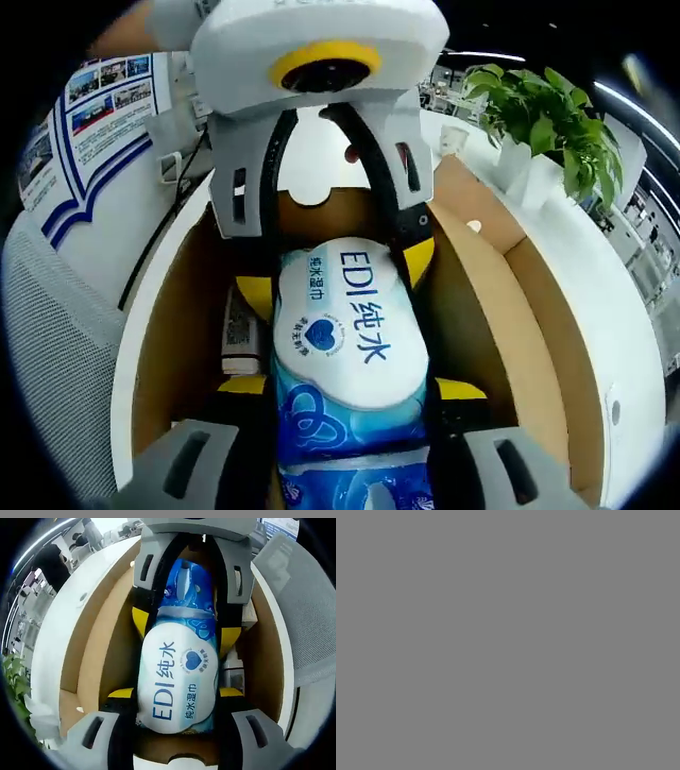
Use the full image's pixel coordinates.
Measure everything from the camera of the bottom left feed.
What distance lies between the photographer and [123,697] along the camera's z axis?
79 millimetres

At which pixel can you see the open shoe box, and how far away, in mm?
(105,648), 86 mm

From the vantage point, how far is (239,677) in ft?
0.373

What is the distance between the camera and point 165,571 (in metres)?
0.092

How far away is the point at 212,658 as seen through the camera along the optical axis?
9.6 centimetres

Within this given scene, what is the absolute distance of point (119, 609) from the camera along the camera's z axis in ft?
0.325

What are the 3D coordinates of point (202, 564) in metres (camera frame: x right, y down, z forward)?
(0.061, -0.153, 0.181)

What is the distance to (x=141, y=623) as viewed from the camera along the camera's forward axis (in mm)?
114

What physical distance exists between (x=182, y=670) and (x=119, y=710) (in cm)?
6.2

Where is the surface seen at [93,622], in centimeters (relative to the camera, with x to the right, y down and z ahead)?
(-17.3, -3.7, 19.6)

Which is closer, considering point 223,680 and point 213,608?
point 223,680

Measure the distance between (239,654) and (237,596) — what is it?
8.8 centimetres

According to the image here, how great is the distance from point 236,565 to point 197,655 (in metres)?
0.086

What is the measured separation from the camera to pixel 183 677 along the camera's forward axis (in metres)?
0.092

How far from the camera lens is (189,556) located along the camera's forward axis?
17.0cm

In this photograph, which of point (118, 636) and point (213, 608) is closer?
point (118, 636)

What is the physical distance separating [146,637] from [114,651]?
0.115ft

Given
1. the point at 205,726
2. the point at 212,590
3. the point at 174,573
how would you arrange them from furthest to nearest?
the point at 212,590
the point at 174,573
the point at 205,726
